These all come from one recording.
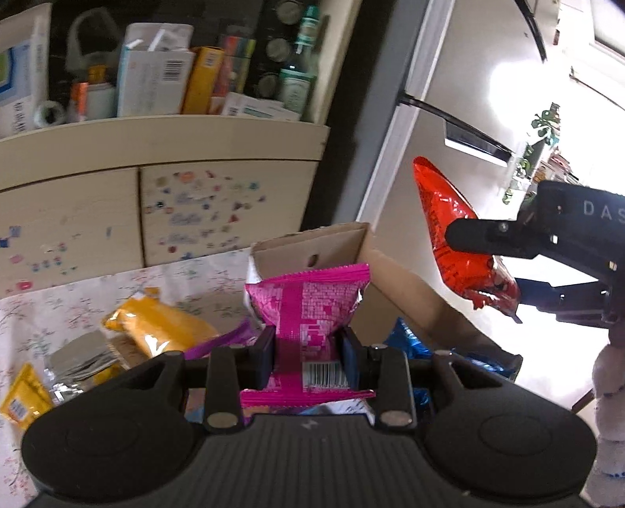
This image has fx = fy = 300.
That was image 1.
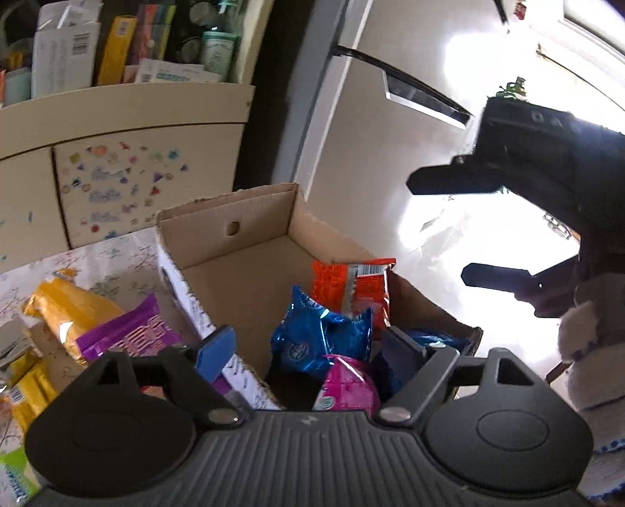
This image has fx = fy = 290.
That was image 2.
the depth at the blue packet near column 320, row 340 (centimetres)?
Approx. 20.9 centimeters.
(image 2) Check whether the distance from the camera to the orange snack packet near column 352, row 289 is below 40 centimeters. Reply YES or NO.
YES.
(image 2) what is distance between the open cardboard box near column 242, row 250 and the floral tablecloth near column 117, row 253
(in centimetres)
Approx. 17.1 centimeters.
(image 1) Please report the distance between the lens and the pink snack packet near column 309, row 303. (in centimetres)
Approx. 12.7 centimeters.
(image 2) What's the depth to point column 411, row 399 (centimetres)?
Approx. 6.4 centimeters.
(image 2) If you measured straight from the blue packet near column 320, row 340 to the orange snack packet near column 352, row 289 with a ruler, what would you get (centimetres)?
Approx. 8.8 centimeters.
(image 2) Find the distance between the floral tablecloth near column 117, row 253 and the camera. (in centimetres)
Approx. 32.2 centimeters.
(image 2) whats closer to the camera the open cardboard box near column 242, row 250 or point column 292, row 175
The open cardboard box near column 242, row 250.
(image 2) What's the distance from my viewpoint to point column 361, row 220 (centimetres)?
Approx. 56.9 centimeters.
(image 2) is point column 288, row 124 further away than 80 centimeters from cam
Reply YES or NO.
NO.
